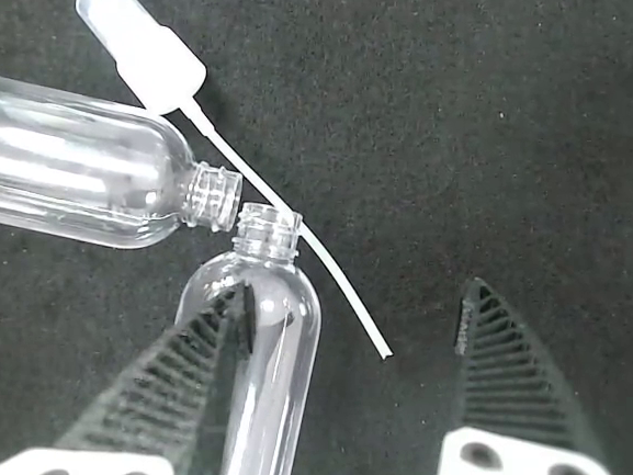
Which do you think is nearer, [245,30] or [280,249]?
[280,249]

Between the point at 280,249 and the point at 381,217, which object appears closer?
the point at 280,249

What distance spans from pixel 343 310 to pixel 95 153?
0.309 ft

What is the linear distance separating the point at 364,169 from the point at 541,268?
0.237ft

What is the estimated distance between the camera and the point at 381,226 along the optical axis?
17.9cm

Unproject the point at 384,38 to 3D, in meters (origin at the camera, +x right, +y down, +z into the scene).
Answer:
(0.025, -0.074, 0.186)

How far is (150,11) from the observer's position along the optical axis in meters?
0.182

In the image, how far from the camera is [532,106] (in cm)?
18.7

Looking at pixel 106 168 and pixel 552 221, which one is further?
pixel 552 221

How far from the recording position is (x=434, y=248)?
179 millimetres

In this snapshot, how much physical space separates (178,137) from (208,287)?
0.046 metres

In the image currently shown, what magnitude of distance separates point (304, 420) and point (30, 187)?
0.112 metres

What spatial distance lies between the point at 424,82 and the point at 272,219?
85 millimetres

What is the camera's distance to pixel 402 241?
179 mm

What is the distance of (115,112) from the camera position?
5.72 inches

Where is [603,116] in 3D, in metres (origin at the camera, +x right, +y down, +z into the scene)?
(0.106, -0.045, 0.187)

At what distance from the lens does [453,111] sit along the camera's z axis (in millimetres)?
185

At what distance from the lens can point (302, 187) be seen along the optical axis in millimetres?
179

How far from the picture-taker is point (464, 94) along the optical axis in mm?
186

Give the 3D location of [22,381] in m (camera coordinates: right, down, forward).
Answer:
(-0.098, 0.048, 0.165)

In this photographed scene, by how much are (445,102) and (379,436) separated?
0.398 feet
